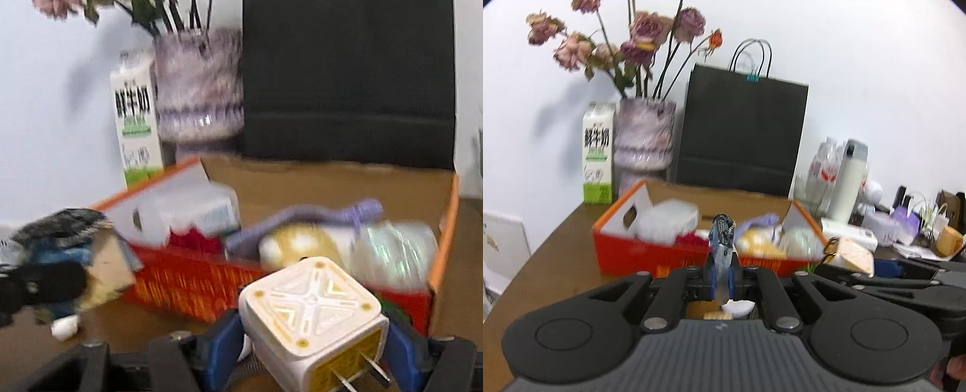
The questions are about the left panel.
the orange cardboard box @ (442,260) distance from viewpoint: 22.4 cm
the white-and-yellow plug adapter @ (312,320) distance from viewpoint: 11.8 cm
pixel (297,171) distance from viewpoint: 47.4 cm
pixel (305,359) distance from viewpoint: 10.8 cm
